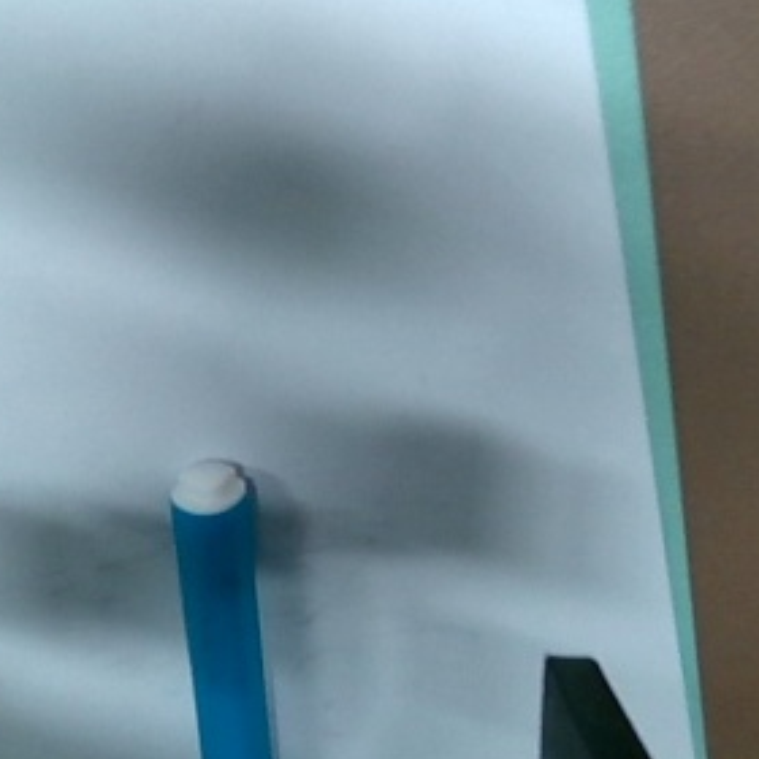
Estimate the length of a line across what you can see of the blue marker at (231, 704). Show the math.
Physical size ~ 1.6 cm
Endpoints: (197, 707), (270, 701)
Size in pixels = sqrt((270 - 197)**2 + (707 - 701)**2) = 73 px
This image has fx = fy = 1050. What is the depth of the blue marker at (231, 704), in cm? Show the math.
Depth = focal length * physical size / size in pixels = 1050 * 1.6 / 73 = 23.0 cm
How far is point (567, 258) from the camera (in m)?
0.207
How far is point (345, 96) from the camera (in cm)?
19.9
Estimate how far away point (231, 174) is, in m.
0.203
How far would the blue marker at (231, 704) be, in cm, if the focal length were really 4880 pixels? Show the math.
Depth = focal length * physical size / size in pixels = 4880 * 1.6 / 73 = 107.0 cm
